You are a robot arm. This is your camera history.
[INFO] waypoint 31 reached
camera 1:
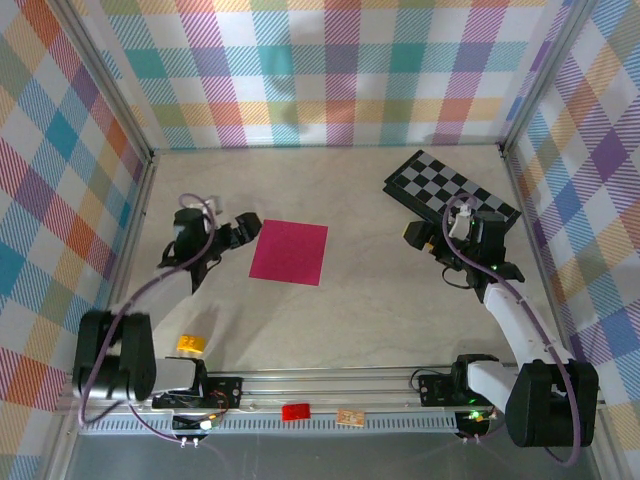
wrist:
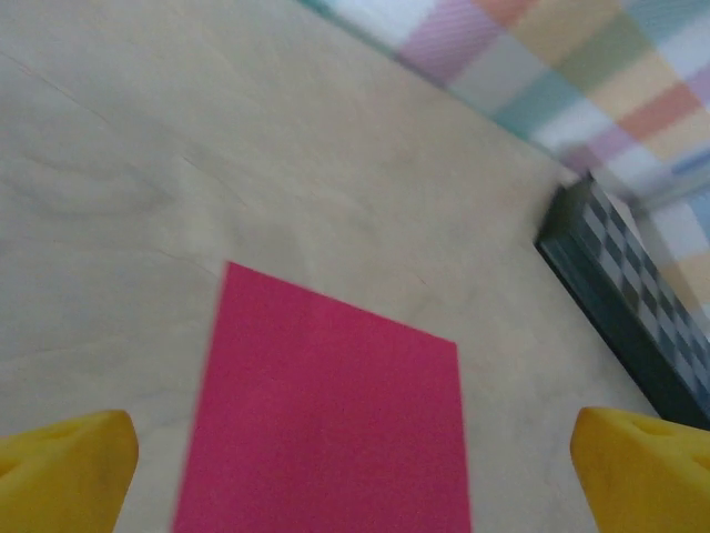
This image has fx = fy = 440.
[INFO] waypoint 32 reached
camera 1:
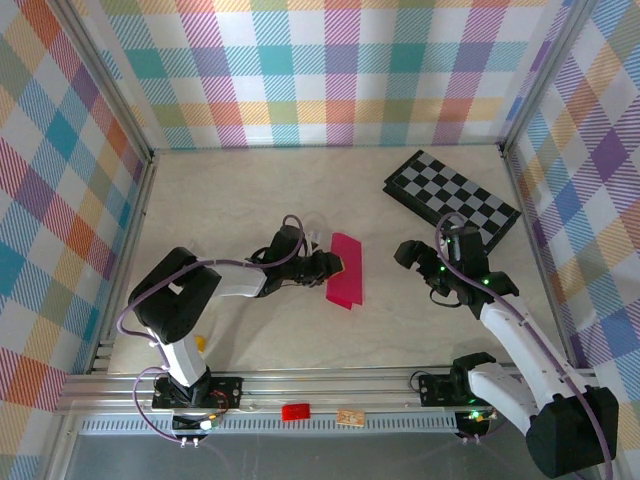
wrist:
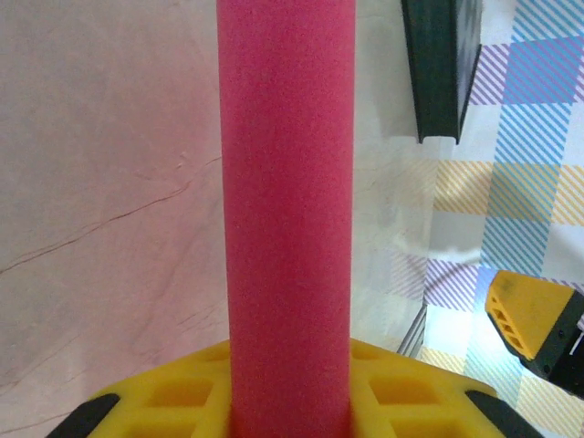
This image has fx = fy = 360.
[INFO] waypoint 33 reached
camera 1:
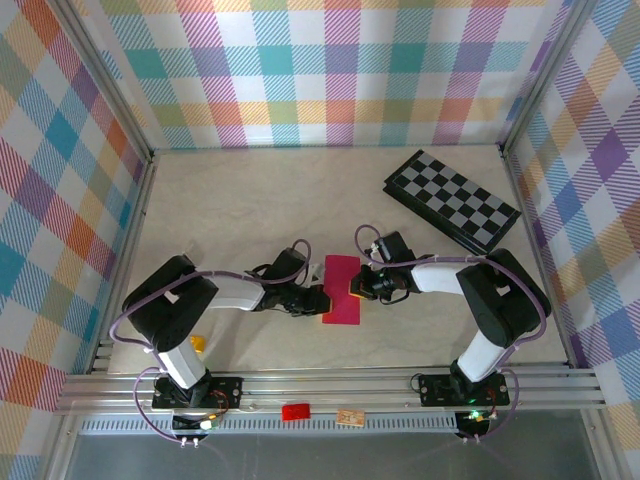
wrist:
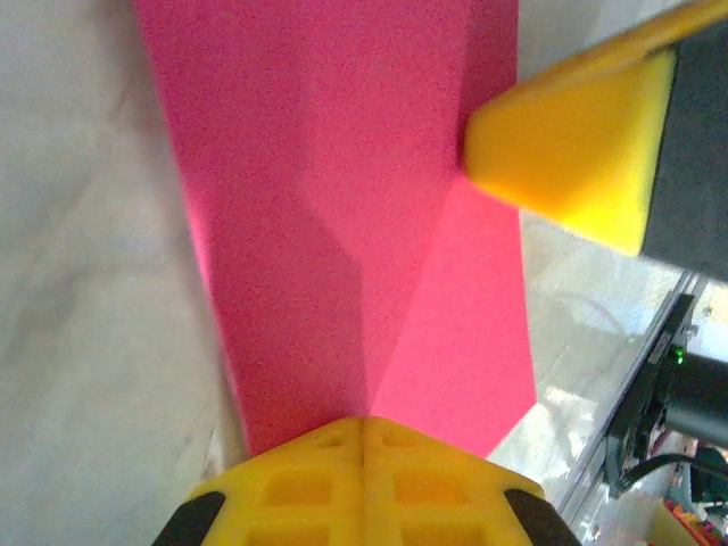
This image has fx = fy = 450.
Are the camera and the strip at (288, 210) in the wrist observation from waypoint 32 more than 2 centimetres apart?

Yes

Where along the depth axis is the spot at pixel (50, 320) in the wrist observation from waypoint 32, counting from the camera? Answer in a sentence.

The estimated depth of the spot at pixel (50, 320) in the wrist observation from waypoint 32 from the camera is 9.4 centimetres.

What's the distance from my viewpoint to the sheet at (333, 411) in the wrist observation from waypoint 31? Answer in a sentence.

The camera depth at the sheet at (333, 411) in the wrist observation from waypoint 31 is 24.8 centimetres.

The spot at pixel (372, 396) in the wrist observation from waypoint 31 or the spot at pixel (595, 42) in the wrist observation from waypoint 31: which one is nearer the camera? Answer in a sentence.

Between the spot at pixel (372, 396) in the wrist observation from waypoint 31 and the spot at pixel (595, 42) in the wrist observation from waypoint 31, the lens is nearest to the spot at pixel (372, 396) in the wrist observation from waypoint 31.

